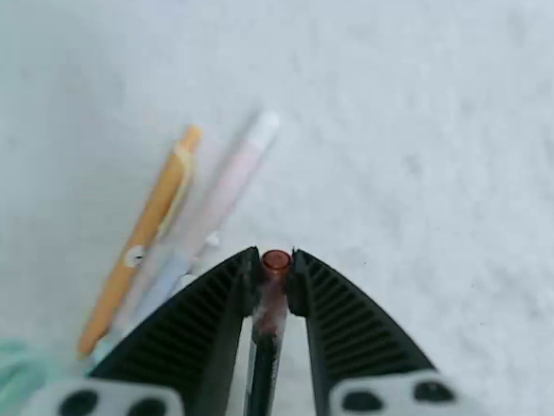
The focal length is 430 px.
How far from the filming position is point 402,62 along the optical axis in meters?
0.19

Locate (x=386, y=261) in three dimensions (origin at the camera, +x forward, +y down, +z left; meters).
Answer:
(0.210, 0.026, -0.054)

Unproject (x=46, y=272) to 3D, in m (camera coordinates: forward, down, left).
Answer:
(0.248, 0.036, 0.130)

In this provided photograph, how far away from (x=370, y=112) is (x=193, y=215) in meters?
0.10

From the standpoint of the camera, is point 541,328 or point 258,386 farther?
point 541,328

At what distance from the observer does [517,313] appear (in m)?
0.20

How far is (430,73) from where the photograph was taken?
0.619ft

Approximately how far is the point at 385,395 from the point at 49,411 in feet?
0.18

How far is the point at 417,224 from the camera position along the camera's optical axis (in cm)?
20.3

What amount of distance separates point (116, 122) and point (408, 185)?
15.0cm

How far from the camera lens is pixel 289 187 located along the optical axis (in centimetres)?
21.2

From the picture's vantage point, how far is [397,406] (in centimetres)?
7.3

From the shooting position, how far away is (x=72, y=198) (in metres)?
0.24

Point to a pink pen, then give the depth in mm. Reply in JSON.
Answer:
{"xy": [230, 182], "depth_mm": 217}

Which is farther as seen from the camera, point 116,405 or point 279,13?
point 279,13

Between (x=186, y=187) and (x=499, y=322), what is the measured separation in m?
0.17

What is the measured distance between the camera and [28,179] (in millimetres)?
239

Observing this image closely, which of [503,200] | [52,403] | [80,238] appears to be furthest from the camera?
[80,238]
